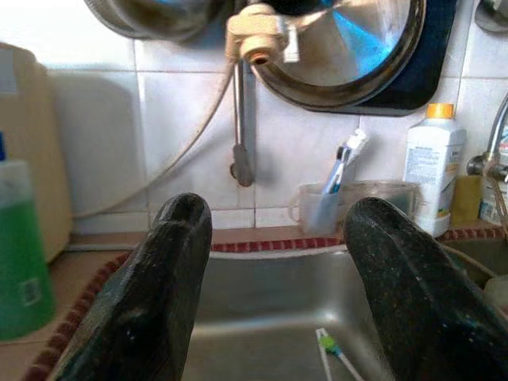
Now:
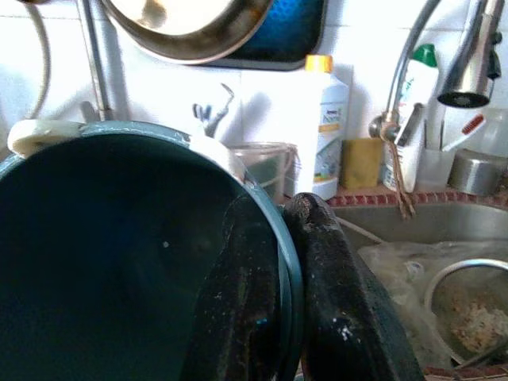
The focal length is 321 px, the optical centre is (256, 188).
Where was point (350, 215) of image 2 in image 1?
[464, 249]
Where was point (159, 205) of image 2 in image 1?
out of view
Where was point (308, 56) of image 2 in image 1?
[429, 104]
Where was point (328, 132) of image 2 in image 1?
[451, 172]
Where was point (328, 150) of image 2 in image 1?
[449, 188]
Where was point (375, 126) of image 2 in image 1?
[472, 165]
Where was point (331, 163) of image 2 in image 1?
[449, 199]
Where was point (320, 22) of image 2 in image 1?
[439, 74]
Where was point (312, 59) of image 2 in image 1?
[434, 107]
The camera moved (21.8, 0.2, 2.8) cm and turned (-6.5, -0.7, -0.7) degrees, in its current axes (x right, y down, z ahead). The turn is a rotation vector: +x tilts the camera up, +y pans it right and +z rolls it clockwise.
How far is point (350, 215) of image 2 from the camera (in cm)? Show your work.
Same point in image 1: (464, 249)
Lens distortion: small
With the camera's turn undone = (464, 249) rotated by (6.5, 0.7, 0.7) degrees = (466, 215)
Parallax in x = 466 - 350 = 116 px
Pixels from centre = 466 - 256 = 210 px
Depth = (focal length * move right - pixels from centre * move ahead) / parallax = (321 * 21.8 - 210 * 2.8) / 116 = (6997.8 - 588) / 116 = 6409.8 / 116 = 55.3 cm
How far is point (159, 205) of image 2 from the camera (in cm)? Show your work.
Same point in image 1: out of view, so can't triangulate
Depth by eye: about 13.3 cm
